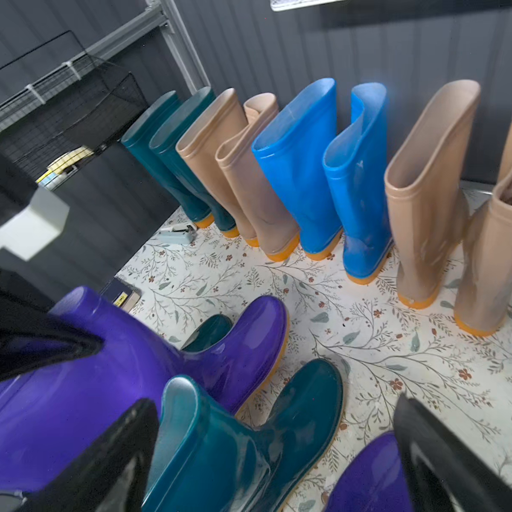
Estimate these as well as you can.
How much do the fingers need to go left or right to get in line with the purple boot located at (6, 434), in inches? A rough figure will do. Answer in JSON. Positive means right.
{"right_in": -8}
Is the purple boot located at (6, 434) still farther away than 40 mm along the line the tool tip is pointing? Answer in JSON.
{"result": true}
